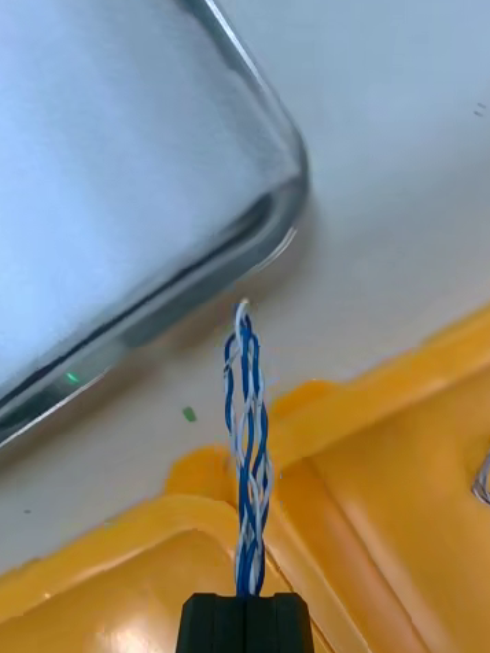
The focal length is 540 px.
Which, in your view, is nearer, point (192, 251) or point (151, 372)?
point (192, 251)

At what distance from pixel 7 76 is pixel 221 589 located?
27.4 centimetres

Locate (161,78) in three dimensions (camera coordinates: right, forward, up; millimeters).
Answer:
(-37, 240, 108)

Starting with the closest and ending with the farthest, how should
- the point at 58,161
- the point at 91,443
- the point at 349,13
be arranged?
the point at 349,13 < the point at 58,161 < the point at 91,443

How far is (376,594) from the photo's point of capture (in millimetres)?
266

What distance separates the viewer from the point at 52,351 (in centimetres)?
26.5

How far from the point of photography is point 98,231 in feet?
0.83

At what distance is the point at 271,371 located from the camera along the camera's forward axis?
0.26 metres

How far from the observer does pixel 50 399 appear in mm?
242

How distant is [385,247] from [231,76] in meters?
0.10

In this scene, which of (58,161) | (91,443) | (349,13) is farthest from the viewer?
(91,443)

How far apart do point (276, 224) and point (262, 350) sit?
6.8cm

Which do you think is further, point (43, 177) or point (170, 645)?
point (170, 645)

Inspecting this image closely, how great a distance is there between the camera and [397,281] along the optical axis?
0.815ft

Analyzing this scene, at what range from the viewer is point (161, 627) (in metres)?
0.29

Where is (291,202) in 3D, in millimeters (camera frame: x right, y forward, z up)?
(18, 215, 49)

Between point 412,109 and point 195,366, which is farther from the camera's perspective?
point 195,366

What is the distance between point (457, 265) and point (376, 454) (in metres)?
0.10

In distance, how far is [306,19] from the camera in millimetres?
233

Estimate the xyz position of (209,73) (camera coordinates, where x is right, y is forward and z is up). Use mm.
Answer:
(-16, 239, 110)

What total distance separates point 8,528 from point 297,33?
0.29 m

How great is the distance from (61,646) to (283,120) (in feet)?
1.01

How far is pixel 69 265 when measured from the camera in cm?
25.8
